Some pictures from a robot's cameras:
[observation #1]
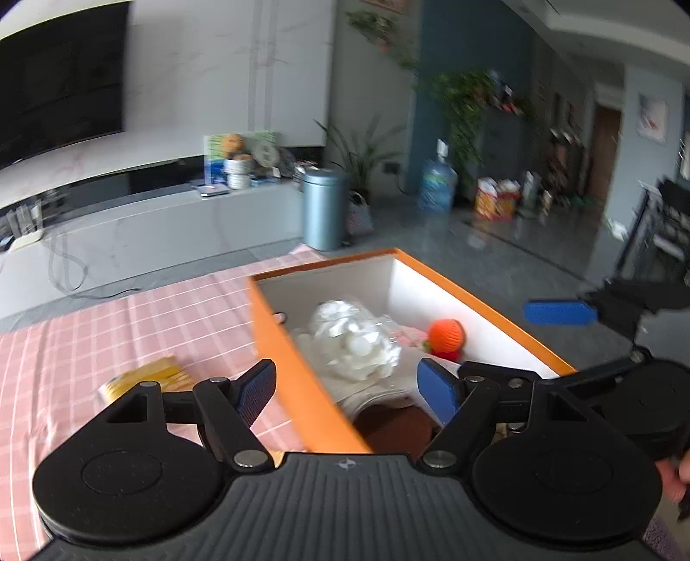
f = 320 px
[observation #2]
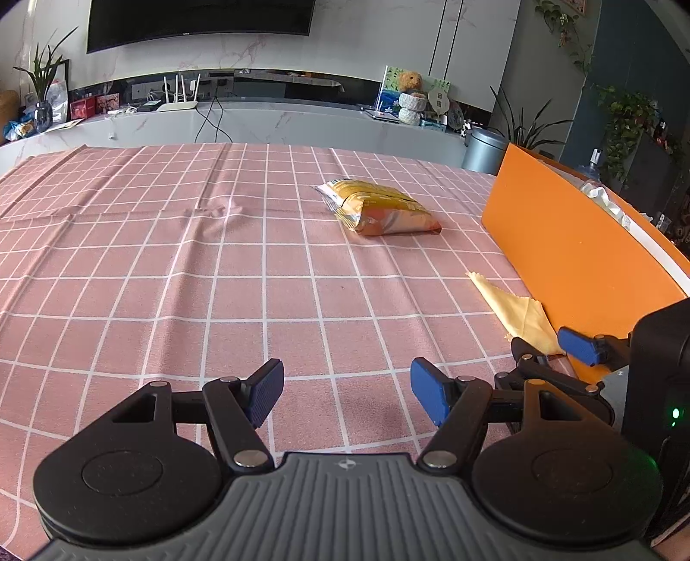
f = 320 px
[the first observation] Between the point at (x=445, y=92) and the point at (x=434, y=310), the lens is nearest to the point at (x=434, y=310).
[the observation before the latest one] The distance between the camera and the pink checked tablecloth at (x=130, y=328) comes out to 0.4 m.
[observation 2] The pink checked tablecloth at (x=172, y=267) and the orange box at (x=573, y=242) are 0.3 m apart.
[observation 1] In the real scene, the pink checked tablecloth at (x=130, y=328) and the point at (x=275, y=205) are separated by 1.3 m, point to point.
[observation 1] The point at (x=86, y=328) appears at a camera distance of 0.4 m.
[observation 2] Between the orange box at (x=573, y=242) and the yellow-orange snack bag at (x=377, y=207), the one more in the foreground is the orange box.
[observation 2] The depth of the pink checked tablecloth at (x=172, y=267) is 0.2 m.
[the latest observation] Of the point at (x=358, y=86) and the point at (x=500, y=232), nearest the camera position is the point at (x=500, y=232).
